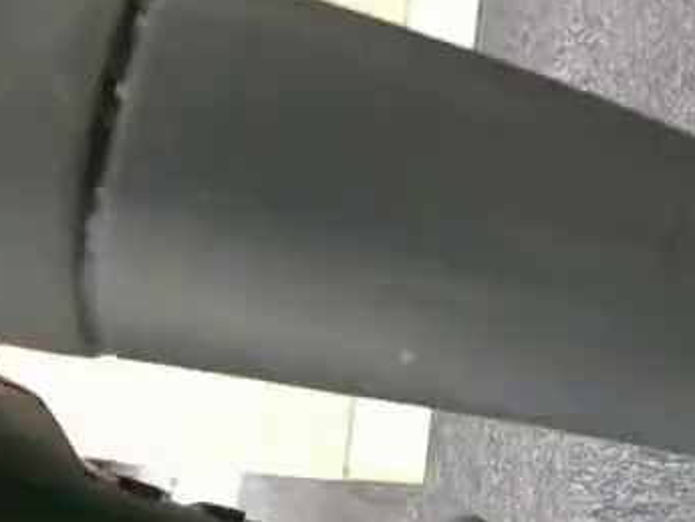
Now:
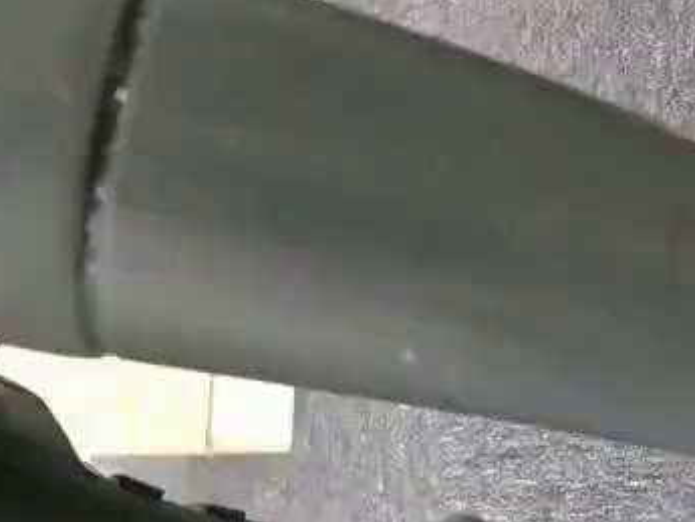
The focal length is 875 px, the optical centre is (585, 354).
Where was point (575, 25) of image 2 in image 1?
out of view
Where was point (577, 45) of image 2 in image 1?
out of view
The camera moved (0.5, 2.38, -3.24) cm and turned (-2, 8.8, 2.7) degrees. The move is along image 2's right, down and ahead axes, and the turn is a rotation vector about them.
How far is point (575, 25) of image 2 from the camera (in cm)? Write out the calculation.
Match in image 1: out of view, so can't triangulate
Depth by eye ≈ 98.2 cm
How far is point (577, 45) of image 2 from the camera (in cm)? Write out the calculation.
Match in image 1: out of view, so can't triangulate
Depth by eye ≈ 97.5 cm
